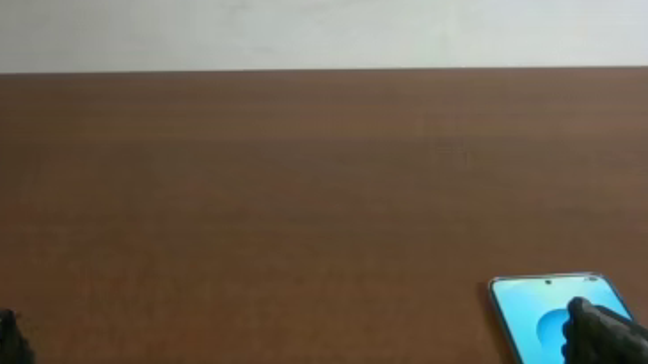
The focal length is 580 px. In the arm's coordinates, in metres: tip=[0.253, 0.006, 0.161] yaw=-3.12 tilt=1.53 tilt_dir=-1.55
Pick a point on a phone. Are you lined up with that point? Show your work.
Phone: at (531, 299)
Spot straight below the gripper: below the picture
Gap right in the picture ~ 0.127 m
Gap up in the picture ~ 0.170 m
Picture right, in the arm's axes = (cos(yaw), sin(yaw)) = (cos(-3.12), sin(-3.12)) = (-1.000, -0.022)
Picture up, in the arm's axes = (-sin(yaw), cos(yaw)) = (0.022, -1.000)
Move = gap right * picture right + gap up * picture up = 0.127 * (-1.000, -0.022) + 0.170 * (0.022, -1.000) = (-0.123, -0.173) m
Target = tip + move = (0.253, 0.006) + (-0.123, -0.173) = (0.130, -0.167) m
Distance to move = sqrt((-0.123)**2 + (-0.173)**2) = 0.212 m
Lined up (within 0.02 m)? 0.212 >= 0.02, so no
